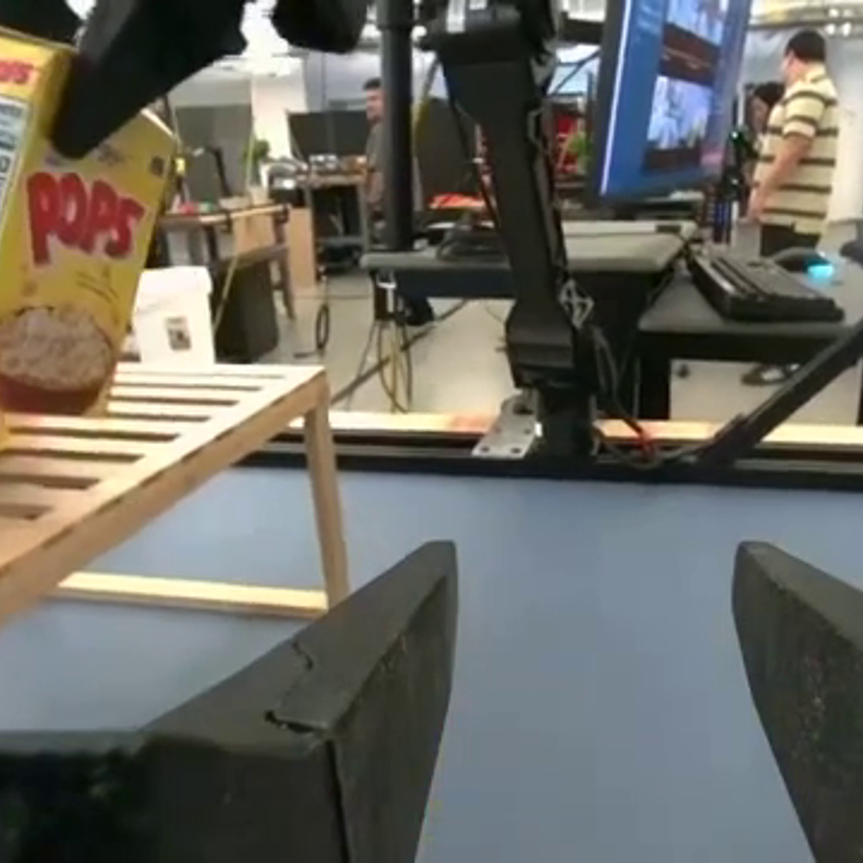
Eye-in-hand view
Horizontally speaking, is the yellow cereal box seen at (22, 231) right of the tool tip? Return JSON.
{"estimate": false}

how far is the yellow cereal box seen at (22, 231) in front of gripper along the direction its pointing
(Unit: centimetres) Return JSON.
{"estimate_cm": 17.4}

